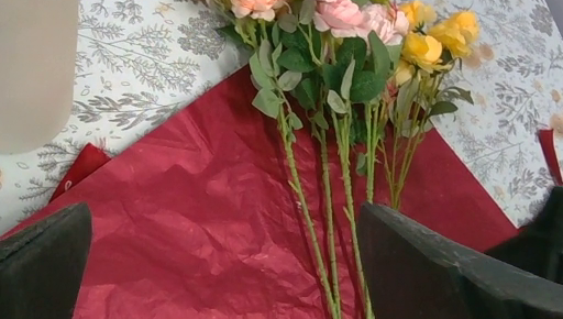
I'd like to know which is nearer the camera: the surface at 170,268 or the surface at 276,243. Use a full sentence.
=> Comparing how far the surface at 170,268 and the surface at 276,243 are from the camera, the nearer is the surface at 170,268.
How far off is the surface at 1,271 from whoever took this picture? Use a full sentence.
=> The camera sees the surface at 1,271 at a depth of 8.7 centimetres.
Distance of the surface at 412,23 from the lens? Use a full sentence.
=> From where the picture was taken, the surface at 412,23 is about 60.2 centimetres away.
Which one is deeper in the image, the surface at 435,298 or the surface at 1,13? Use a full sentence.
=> Between the surface at 1,13 and the surface at 435,298, the object deeper in the scene is the surface at 1,13.
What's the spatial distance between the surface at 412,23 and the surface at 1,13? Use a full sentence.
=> The segment joining the surface at 412,23 and the surface at 1,13 has a length of 49.7 centimetres.
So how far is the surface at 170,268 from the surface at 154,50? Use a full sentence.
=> The surface at 154,50 lies at a distance from the surface at 170,268 of about 21.8 centimetres.
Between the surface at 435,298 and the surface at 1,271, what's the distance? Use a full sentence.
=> The distance separating the surface at 435,298 and the surface at 1,271 is roughly 8.6 centimetres.
